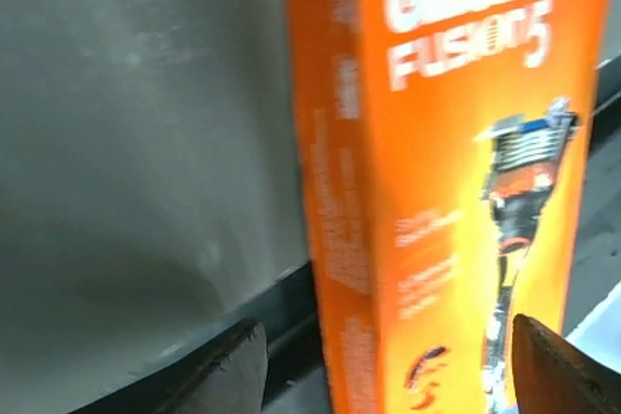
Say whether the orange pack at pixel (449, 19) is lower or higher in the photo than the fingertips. The orange pack at pixel (449, 19) is higher in the photo.
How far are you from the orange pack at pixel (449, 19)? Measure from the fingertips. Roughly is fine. Distance is 8 centimetres.
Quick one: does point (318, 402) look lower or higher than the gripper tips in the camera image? Point (318, 402) is lower in the camera image.
